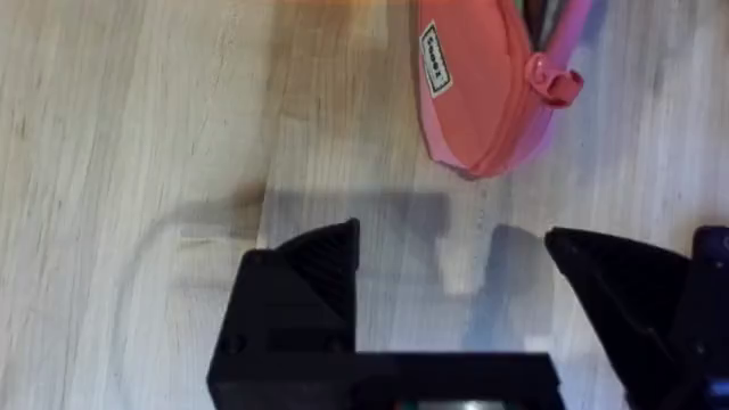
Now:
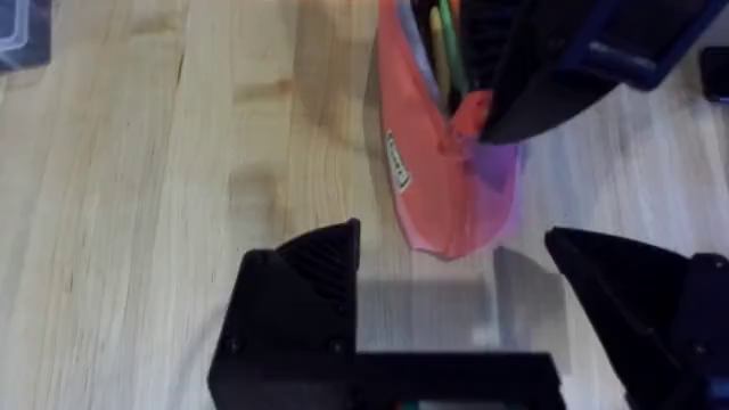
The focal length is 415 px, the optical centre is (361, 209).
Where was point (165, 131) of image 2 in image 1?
out of view
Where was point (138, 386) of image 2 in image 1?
[97, 253]
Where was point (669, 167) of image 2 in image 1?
[695, 115]
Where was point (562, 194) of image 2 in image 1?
[584, 123]
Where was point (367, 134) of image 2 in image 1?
[389, 17]
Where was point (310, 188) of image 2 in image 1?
[316, 67]
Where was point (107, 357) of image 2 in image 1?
[63, 217]
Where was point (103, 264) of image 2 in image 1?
[61, 112]
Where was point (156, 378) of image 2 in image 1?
[119, 248]
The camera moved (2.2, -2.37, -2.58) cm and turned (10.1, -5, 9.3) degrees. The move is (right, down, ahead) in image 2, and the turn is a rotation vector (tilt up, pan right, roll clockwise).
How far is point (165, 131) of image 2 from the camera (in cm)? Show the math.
Same point in image 1: out of view, so can't triangulate
Depth by eye: about 32.1 cm
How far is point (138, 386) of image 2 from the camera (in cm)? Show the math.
Same point in image 1: (97, 253)
Lens distortion: small
Without the rotation = (97, 253) rotated by (-10.1, 5, -9.3) degrees = (151, 364)
Disparity in y = 364 - 386 = -22 px
Pixels from centre = 364 - 209 = 155 px
Depth = (focal length * move down - pixels from centre * move ahead) / disparity = (415 * (-2.37) - 155 * (-2.58)) / (-22) = (-983.55 - (-399.9)) / (-22) = -583.65 / (-22) = 26.5 cm
